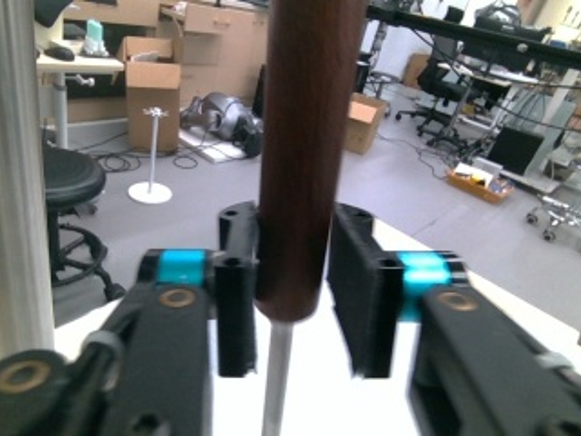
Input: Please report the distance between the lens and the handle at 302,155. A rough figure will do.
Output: 0.1 m
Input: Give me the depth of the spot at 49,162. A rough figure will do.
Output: 1.1 m
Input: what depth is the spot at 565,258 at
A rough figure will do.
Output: 2.4 m
